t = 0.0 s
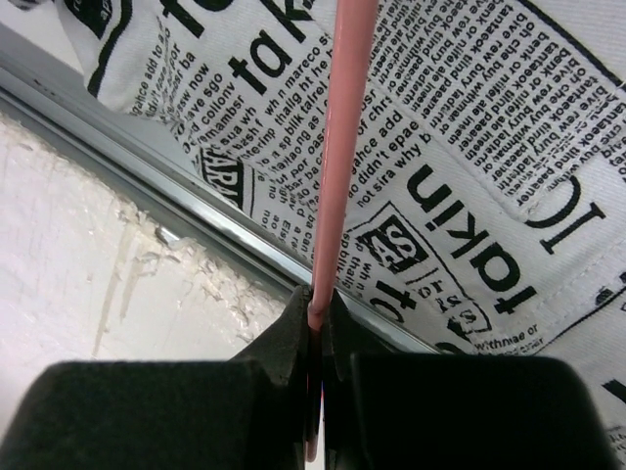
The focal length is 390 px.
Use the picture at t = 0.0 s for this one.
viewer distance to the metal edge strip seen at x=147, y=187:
7.5 in
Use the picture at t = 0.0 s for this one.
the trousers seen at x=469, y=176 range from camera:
4.9 in
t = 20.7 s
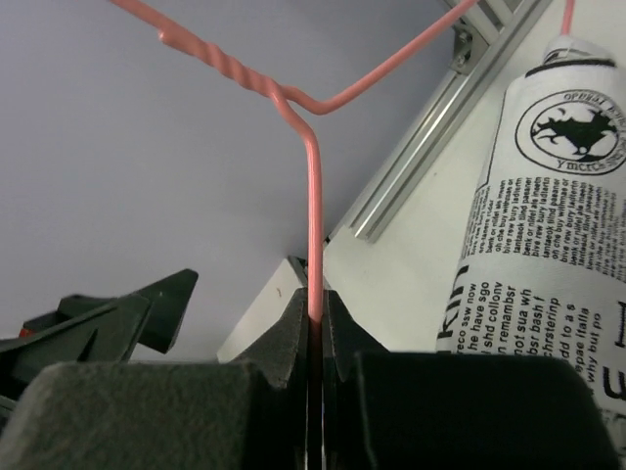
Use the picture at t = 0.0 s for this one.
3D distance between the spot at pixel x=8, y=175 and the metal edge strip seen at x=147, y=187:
3.5 in
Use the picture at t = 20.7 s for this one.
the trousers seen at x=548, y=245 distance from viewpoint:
6.4 in
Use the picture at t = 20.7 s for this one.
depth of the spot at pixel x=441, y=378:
1.3 in
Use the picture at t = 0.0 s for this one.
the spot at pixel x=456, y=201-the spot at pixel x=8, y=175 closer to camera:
the spot at pixel x=456, y=201
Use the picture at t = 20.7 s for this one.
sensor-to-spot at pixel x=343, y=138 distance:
22.7 in
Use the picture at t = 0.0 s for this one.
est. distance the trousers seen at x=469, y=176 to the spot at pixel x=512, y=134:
0.7 in
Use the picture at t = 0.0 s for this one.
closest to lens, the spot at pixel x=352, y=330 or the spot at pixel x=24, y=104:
the spot at pixel x=352, y=330
